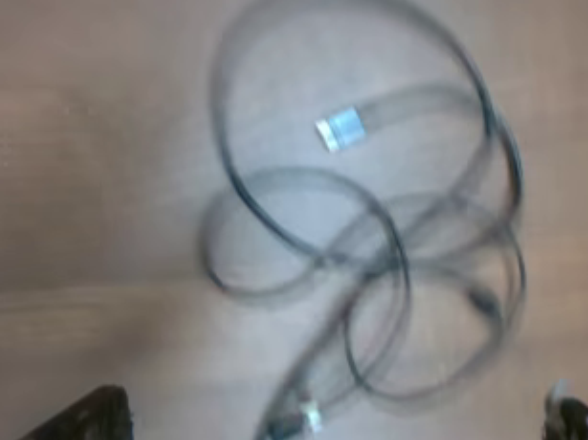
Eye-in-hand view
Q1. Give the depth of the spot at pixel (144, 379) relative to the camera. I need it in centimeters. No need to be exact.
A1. 41 cm

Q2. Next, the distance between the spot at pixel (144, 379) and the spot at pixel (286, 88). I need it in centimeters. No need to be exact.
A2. 21 cm

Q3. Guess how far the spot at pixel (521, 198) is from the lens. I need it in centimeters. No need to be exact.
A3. 44 cm

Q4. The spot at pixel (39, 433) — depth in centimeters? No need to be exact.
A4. 8 cm

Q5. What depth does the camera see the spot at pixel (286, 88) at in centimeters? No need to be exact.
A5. 42 cm

